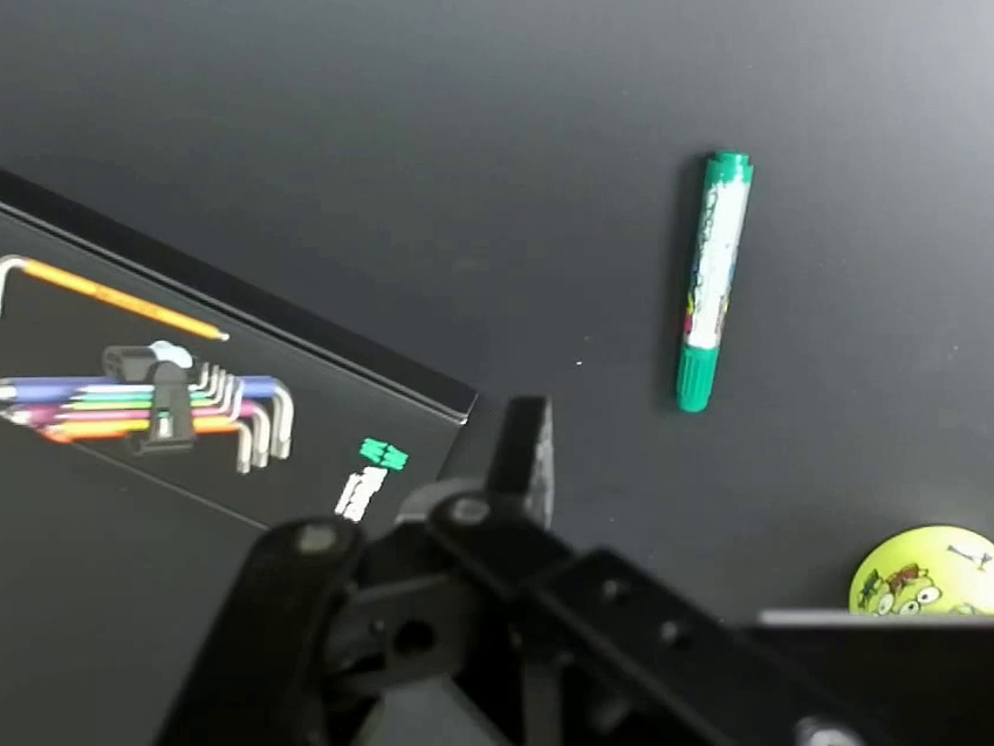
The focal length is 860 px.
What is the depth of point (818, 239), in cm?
38.4
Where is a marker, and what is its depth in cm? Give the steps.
Position in the image: (727, 176)
Edge pixels: (684, 409), (733, 152)
Size in pixels = √((733 − 684)² + (409 − 152)²) = 262 px
Actual size ≈ 11.9 cm
Distance = focal length × actual size / size in pixels = 860 × 11.9 / 262 = 39.1 cm
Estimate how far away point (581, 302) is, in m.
0.397
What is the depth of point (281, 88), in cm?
37.2
